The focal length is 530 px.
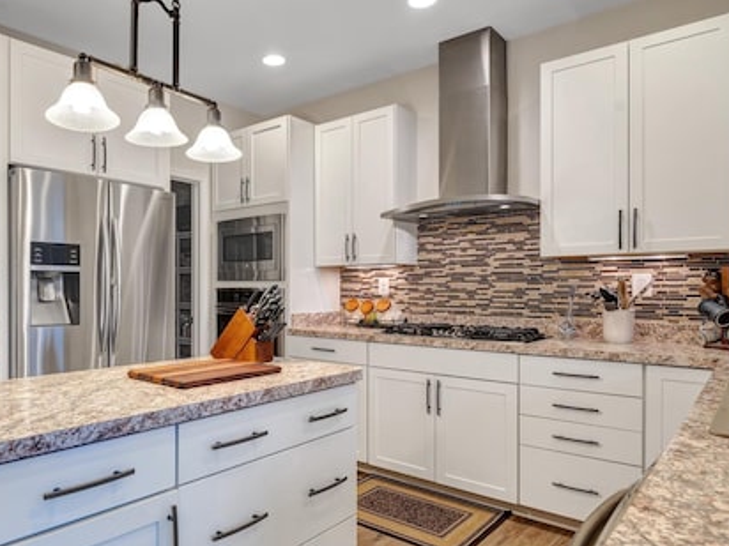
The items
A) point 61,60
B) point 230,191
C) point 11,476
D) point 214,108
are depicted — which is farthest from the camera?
point 230,191

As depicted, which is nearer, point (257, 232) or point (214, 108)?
point (214, 108)

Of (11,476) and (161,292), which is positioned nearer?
(11,476)

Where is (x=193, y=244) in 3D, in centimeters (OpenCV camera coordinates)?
(-142, -23, 424)

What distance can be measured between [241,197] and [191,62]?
1.03 m

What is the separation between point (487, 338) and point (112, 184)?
7.75 feet

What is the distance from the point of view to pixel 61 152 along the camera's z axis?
282cm

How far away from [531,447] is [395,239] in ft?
5.22

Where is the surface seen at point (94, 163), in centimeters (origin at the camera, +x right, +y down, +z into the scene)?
(-160, -65, 298)

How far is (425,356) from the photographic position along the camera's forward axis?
316 cm

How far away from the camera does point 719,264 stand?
297cm

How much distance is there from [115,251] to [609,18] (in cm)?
313

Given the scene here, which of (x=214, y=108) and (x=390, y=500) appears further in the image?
(x=390, y=500)

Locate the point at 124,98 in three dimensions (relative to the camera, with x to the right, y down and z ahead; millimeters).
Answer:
(-1488, -1085, 3156)

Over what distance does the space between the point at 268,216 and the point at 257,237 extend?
18cm

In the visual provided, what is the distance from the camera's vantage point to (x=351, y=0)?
2.96m

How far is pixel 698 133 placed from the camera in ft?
9.01

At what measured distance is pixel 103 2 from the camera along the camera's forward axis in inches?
110

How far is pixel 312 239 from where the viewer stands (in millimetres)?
4078

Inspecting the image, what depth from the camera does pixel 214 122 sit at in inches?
77.3

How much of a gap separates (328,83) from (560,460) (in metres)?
3.04

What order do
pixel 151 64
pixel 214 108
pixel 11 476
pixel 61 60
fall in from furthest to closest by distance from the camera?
pixel 151 64
pixel 61 60
pixel 214 108
pixel 11 476

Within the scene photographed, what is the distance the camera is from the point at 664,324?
3.07m
